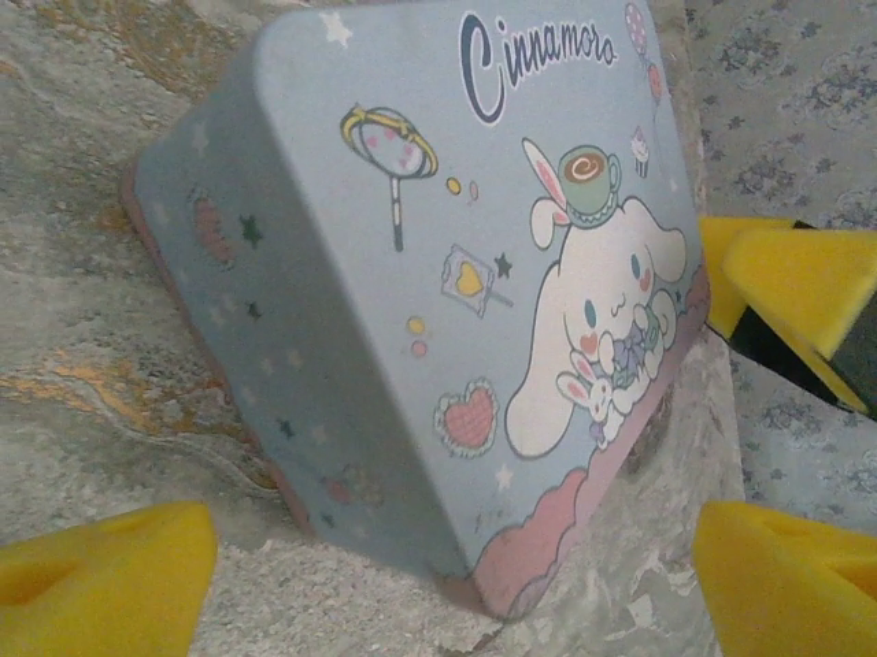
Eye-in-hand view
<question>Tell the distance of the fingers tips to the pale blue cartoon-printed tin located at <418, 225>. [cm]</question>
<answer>5.5</answer>
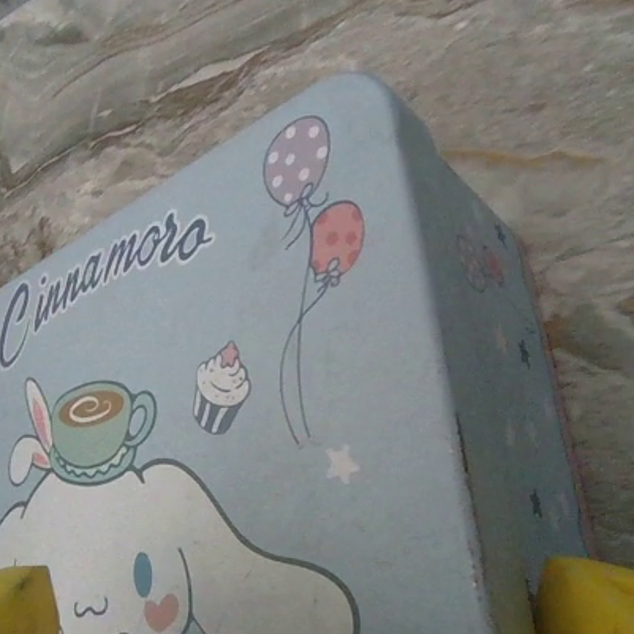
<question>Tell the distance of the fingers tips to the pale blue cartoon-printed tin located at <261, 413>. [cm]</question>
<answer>2.9</answer>
